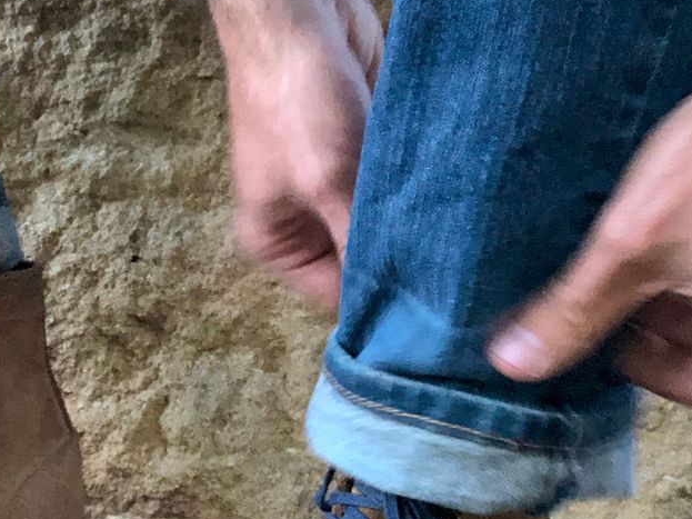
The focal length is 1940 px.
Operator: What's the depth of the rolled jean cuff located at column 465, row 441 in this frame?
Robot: 83.9 cm.
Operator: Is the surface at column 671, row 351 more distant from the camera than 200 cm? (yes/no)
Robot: No.
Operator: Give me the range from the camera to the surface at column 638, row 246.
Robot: 74.4 cm.
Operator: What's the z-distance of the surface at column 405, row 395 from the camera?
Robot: 84.3 cm.
